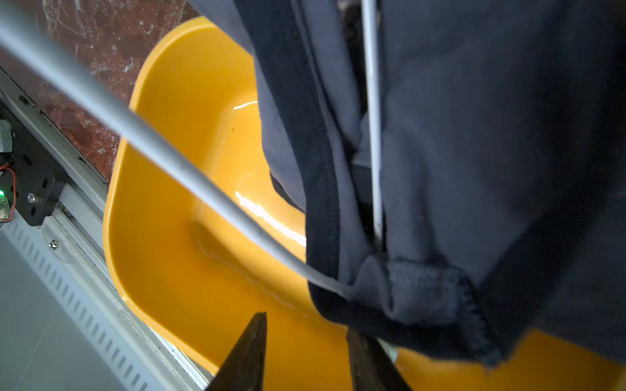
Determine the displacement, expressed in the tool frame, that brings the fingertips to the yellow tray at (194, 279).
Left by 3.2 in, down by 1.3 in and forward by 2.1 in
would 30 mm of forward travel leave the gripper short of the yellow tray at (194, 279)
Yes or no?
Yes
